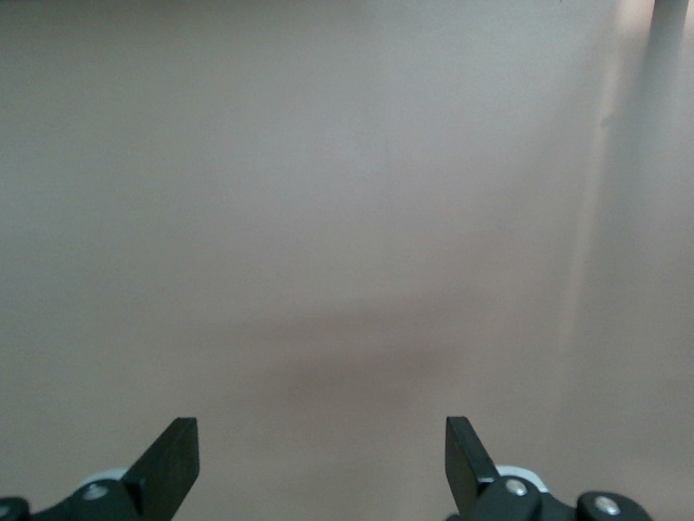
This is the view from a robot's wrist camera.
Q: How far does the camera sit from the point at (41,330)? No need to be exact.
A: about 0.60 metres
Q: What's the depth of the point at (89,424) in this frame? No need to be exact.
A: about 0.62 metres
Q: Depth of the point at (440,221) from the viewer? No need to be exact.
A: about 0.59 metres
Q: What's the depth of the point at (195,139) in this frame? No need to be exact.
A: about 0.57 metres
